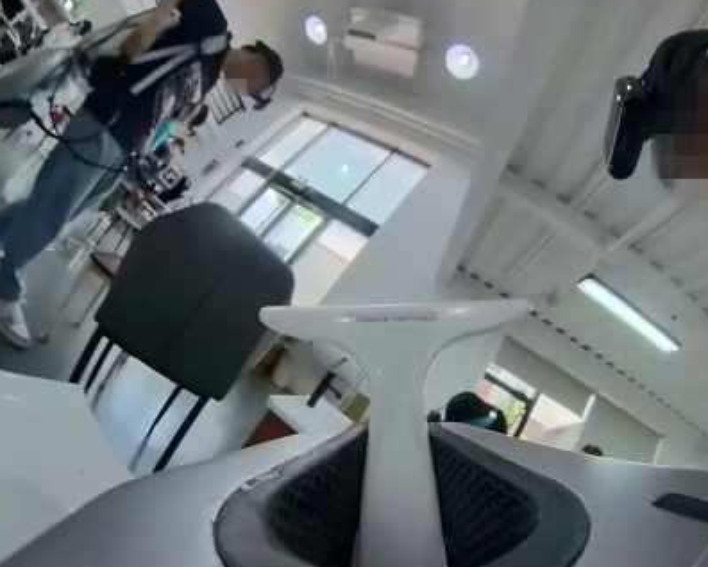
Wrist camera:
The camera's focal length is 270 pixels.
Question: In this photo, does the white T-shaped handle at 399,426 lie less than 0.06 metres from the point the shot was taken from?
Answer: no

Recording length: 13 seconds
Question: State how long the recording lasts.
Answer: 13 seconds

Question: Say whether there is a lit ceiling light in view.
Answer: Yes, there are lit lights on the ceiling.

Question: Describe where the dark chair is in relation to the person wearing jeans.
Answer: The dark chair is next to the person wearing jeans.

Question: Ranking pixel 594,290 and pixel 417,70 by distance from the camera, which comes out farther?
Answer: Pixel 417,70, I'd say.

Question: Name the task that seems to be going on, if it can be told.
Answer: Unclear; people in a workspace

